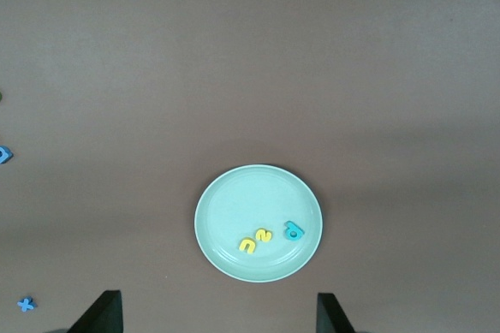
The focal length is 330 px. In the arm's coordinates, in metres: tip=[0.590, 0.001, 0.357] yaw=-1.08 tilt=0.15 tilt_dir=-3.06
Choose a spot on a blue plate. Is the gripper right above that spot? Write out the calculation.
Blue plate: pixel (251, 199)
Where the gripper would land: (248, 159)
Gap right in the image ≈ 0.004 m
Gap up in the image ≈ -0.062 m
Image right, in the arm's axes = (cos(yaw), sin(yaw)) = (cos(-1.08), sin(-1.08)) = (0.471, -0.882)
Image up, in the arm's axes = (-sin(yaw), cos(yaw)) = (0.882, 0.471)
Move = gap right × image right + gap up × image up = 0.004 × (0.471, -0.882) + (-0.062) × (0.882, 0.471) = (-0.053, -0.033) m
Goal = tip + move = (0.590, 0.001) + (-0.053, -0.033) = (0.537, -0.032) m
Length of the move = √((-0.053)² + (-0.033)²) = 0.062 m
Lined up (within 0.02 m)? 0.062 ≥ 0.02, so no
